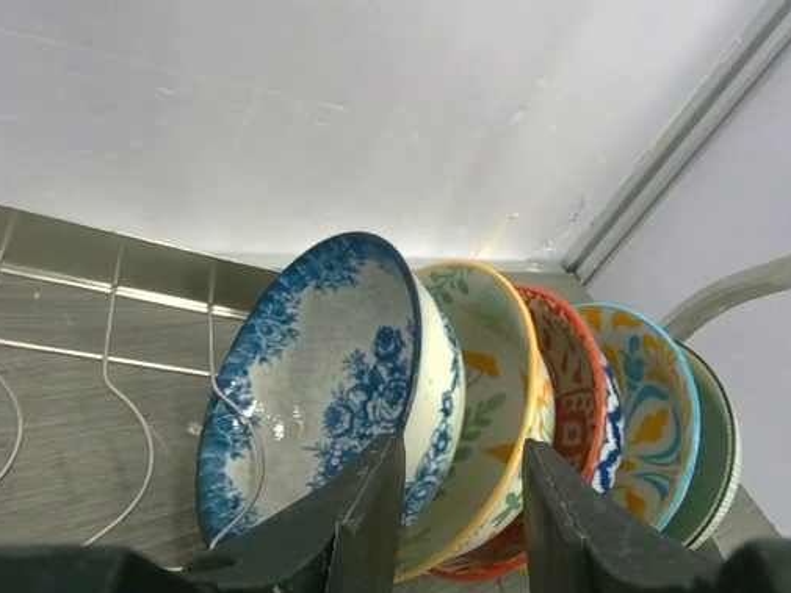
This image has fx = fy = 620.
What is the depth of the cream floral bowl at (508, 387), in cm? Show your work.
True size ~ 9.2 cm
Opposite edges: (471, 548), (491, 269)
Size in the image = sqrt((491 - 471)**2 + (548 - 269)**2) = 280 px
Depth = focal length * true size / size in the image = 620 * 9.2 / 280 = 20.4 cm
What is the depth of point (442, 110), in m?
0.390
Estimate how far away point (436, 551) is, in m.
0.180
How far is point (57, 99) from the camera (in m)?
0.270
